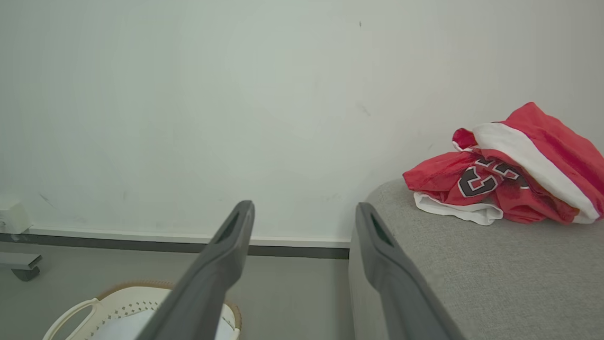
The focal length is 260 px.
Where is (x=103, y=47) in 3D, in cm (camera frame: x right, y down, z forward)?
(-42.5, -26.1, 56.0)

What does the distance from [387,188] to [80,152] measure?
77.0 cm

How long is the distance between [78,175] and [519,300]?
958 mm

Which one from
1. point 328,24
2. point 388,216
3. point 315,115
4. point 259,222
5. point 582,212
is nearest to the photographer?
point 582,212

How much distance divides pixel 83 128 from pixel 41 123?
0.120 m

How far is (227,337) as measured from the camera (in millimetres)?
447

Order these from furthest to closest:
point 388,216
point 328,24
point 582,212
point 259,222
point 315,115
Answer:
point 259,222, point 315,115, point 328,24, point 388,216, point 582,212

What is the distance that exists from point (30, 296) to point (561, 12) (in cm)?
138.6

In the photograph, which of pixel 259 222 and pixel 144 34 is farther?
pixel 259 222

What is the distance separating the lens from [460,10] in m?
0.483

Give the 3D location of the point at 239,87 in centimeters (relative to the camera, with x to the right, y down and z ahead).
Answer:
(-13.6, -17.8, 57.5)

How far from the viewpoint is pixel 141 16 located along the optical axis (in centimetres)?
53.1

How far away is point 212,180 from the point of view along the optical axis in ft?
2.219

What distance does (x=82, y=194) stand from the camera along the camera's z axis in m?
0.726

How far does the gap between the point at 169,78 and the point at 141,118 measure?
0.126 meters

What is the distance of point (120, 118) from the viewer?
62.4cm

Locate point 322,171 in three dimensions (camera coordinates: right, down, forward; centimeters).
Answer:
(4.9, 0.5, 64.3)

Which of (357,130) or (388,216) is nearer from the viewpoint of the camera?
(388,216)

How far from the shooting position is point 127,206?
732 millimetres

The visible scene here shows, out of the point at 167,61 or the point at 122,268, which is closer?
the point at 167,61

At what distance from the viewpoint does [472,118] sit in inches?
22.05

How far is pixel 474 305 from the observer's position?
22.6 centimetres

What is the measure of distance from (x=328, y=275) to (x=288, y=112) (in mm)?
453
